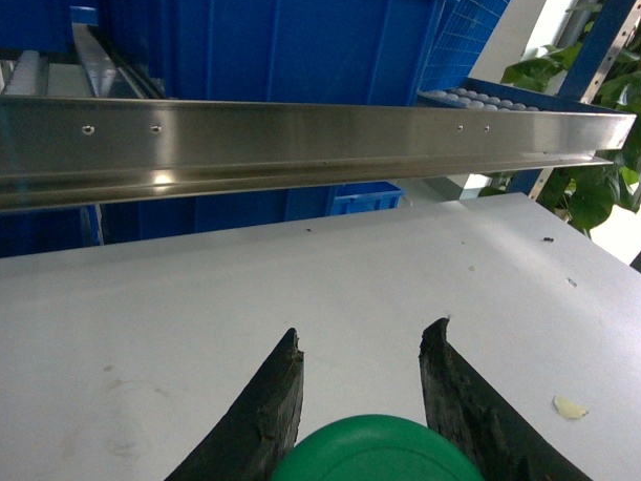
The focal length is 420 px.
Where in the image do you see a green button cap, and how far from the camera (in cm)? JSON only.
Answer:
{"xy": [375, 452], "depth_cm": 6.7}

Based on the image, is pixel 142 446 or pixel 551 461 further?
pixel 142 446

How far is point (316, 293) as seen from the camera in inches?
18.93

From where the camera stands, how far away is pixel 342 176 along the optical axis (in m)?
0.515

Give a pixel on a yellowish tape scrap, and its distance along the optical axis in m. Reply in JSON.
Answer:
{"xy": [569, 409], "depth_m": 0.411}

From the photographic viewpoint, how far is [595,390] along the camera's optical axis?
1.437 feet

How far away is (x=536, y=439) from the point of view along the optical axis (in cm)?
6.5

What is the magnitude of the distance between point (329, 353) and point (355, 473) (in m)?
0.356

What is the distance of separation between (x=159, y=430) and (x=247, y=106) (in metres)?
0.295

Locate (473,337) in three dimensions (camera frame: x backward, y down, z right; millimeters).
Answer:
(-469, 109, 173)

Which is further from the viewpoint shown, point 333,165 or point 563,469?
point 333,165

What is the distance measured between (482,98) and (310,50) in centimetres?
64.5

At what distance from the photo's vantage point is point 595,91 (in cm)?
88.3

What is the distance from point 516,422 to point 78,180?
0.403m

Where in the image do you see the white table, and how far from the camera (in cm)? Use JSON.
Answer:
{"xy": [297, 290], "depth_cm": 47.8}

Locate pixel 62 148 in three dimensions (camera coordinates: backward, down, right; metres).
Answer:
(-0.355, -0.078, -0.219)

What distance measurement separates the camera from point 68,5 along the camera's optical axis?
0.694 meters

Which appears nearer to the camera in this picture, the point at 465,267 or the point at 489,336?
the point at 489,336

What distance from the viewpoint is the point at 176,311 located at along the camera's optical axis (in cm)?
42.1

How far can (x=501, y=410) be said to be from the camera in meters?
0.070
